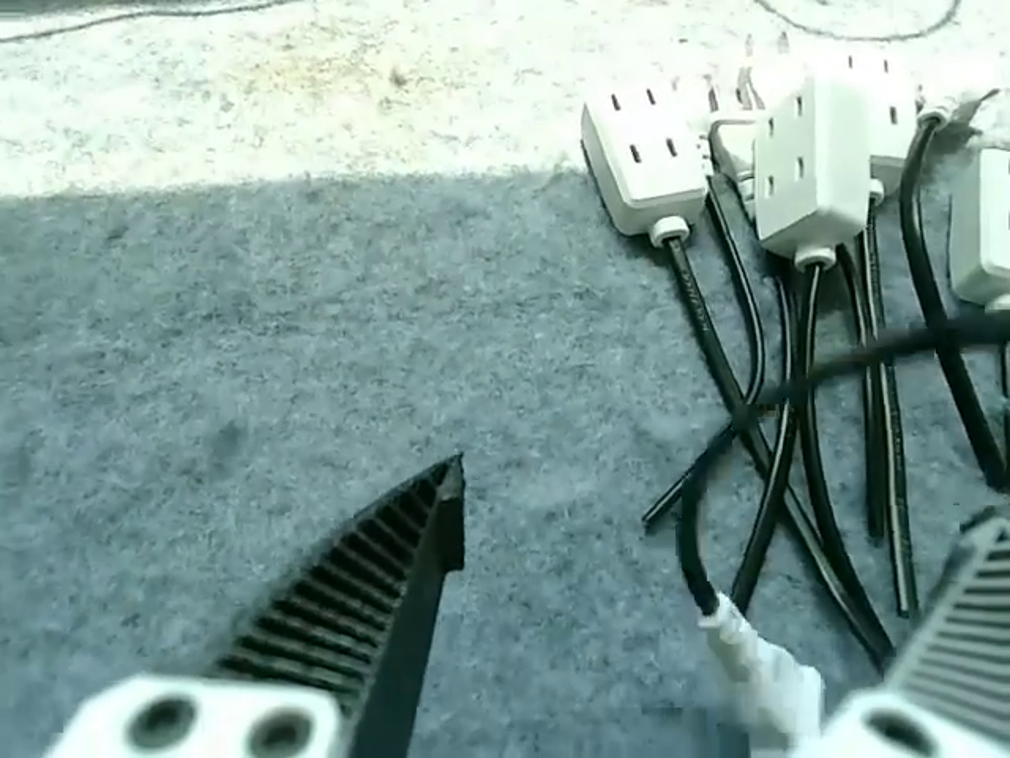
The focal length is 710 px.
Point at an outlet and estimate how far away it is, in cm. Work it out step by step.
Location: (643, 153)
Endpoints: (594, 173), (697, 145)
Apparent size = sqrt((697 - 594)^2 + (173 - 145)^2) = 107 px
Actual size ≈ 3.3 cm
Depth = focal length * actual size / apparent size = 710 * 3.3 / 107 = 21.9 cm
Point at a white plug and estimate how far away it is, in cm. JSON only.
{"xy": [980, 206], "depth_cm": 21.5}
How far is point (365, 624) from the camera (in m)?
0.089
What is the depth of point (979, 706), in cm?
7.4
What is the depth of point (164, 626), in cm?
17.6
